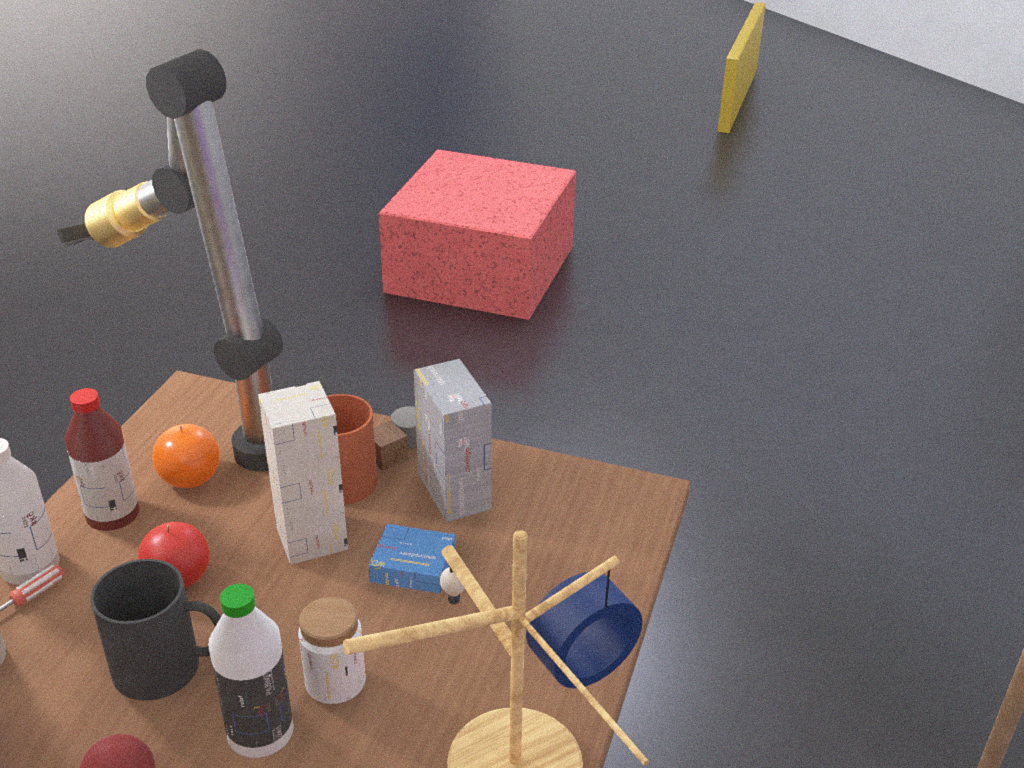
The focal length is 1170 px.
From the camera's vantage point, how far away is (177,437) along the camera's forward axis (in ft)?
4.673

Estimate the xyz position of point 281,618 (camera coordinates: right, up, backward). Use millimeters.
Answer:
(-252, -257, -1285)

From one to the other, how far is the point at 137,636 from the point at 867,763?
128.1 cm

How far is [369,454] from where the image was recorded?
4.664 ft

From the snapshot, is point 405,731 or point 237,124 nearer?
point 405,731

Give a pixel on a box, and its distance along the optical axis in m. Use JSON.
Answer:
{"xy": [453, 439], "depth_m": 1.346}

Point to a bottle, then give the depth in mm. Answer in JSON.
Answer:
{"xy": [250, 676], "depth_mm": 1071}

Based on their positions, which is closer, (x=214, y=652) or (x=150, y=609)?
(x=214, y=652)

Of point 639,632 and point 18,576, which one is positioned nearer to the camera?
point 639,632

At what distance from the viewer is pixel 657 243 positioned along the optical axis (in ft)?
10.977

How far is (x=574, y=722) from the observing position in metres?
1.176

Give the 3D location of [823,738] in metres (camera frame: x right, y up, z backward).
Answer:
(0.520, -0.591, -1.957)

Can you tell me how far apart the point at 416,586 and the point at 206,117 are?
0.561 m

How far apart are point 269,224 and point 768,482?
1688mm

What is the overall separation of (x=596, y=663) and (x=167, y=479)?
60.3 centimetres

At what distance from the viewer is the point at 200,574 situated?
1.303 metres

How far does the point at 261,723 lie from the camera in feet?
3.645

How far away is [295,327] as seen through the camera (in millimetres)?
2962

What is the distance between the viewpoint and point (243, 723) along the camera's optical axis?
43.62 inches
